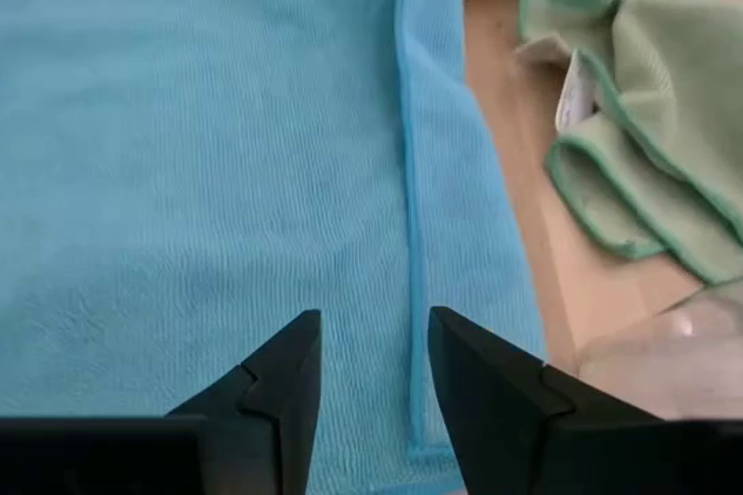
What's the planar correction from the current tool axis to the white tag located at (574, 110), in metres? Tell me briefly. It's 0.128m right and 0.041m up in the gripper's frame.
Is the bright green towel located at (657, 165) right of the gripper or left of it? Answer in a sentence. Relative to my fingers, the bright green towel located at (657, 165) is on my right.
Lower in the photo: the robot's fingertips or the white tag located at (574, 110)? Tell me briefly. In the photo, the robot's fingertips appear lower than the white tag located at (574, 110).
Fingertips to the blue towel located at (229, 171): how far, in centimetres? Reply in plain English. Straight-line range from the fingertips to the blue towel located at (229, 171): 12.1cm.
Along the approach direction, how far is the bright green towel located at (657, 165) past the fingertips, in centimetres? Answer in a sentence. Ignoring sideways offset, the bright green towel located at (657, 165) is ahead of the fingertips along the gripper's pointing direction by 15.1cm.
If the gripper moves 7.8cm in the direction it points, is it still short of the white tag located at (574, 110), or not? Yes
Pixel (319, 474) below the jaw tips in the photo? Yes.
